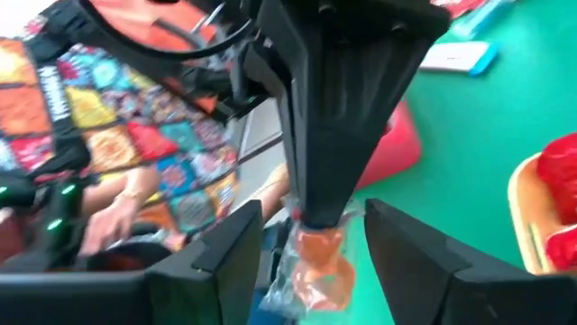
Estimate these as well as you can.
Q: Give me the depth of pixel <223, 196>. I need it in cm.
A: 238.1 cm
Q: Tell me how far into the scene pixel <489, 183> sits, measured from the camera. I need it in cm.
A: 24.7 cm
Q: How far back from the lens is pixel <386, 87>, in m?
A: 0.100 m
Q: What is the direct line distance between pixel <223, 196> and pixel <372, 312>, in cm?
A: 220.0 cm
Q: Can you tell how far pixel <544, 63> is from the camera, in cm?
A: 26.2 cm
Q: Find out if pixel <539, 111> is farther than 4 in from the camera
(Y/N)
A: Y
